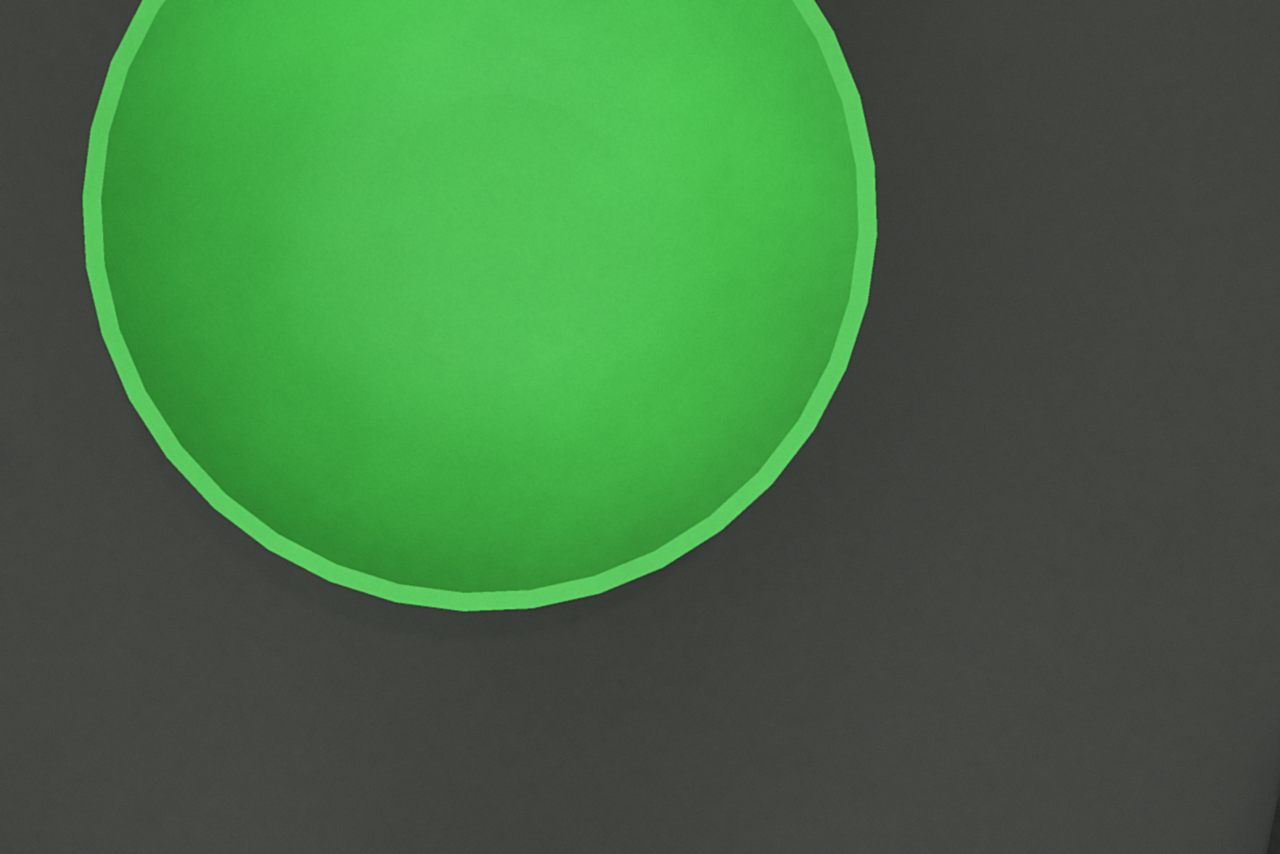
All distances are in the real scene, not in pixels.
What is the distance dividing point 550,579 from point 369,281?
7.4 centimetres

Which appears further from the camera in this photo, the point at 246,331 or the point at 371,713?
the point at 371,713

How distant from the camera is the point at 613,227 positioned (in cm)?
33.7

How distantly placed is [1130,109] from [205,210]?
0.571 ft

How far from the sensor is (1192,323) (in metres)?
0.34

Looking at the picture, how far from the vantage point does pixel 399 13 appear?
0.33 m

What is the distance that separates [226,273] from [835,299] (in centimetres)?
11.0

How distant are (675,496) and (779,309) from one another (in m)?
0.04

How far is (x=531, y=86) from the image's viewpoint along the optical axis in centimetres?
33.6

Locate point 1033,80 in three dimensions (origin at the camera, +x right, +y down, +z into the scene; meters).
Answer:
(0.075, -0.066, 0.340)

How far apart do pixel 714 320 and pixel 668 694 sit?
73 millimetres

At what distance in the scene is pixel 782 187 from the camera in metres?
0.32

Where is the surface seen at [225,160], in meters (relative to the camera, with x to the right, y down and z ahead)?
(-0.075, -0.048, 0.321)

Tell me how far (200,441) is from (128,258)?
0.03 metres

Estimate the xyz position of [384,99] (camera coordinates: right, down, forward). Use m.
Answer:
(-0.048, -0.062, 0.335)

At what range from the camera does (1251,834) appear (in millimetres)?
346

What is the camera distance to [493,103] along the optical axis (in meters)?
0.34

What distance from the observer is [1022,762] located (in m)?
0.34

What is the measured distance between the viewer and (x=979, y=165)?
1.117 feet
